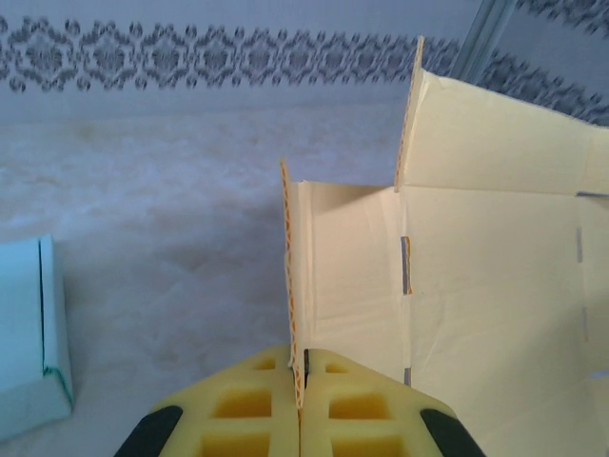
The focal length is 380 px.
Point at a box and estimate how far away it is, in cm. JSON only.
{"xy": [36, 397], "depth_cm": 18.2}
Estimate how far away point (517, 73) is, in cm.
60.4
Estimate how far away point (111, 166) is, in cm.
37.4
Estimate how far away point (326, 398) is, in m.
0.068
